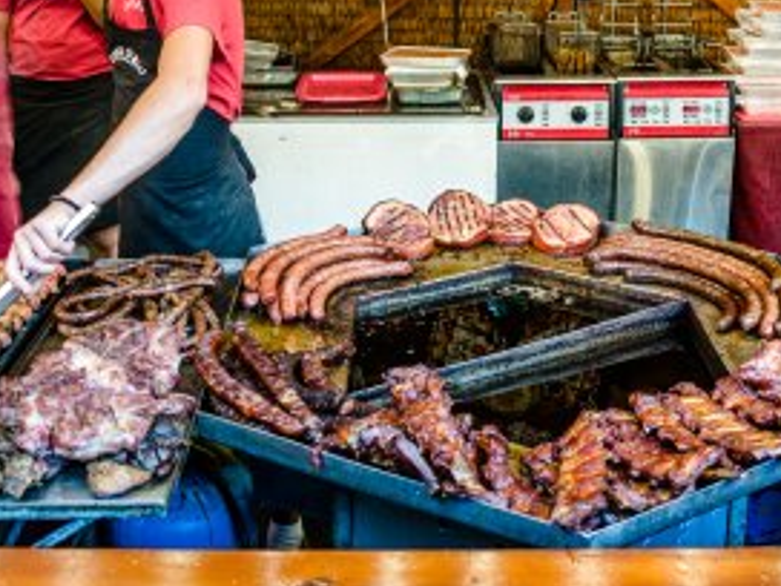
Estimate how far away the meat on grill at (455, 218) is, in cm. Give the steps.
Edges: (427, 218), (491, 218)
Physical size ~ 26.5 cm
Apparent size = 491 - 427 = 64 px
Focal length ~ 1030 px
Distance from the camera = focal length * physical size / apparent size = 1030 * 26.5 / 64 = 426.5 cm
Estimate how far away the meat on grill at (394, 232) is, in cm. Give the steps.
Edges: (371, 206), (434, 249)
Physical size ~ 31.2 cm
Apparent size = sqrt((434 - 371)**2 + (249 - 206)**2) = 76 px
Distance from the camera = focal length * physical size / apparent size = 1030 * 31.2 / 76 = 422.8 cm
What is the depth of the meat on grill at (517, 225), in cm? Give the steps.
Edges: (490, 216), (539, 216)
Physical size ~ 20.4 cm
Apparent size = 539 - 490 = 49 px
Distance from the camera = focal length * physical size / apparent size = 1030 * 20.4 / 49 = 428.8 cm
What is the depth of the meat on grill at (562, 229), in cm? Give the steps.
Edges: (532, 229), (602, 229)
Physical size ~ 28.6 cm
Apparent size = 602 - 532 = 70 px
Distance from the camera = focal length * physical size / apparent size = 1030 * 28.6 / 70 = 420.8 cm
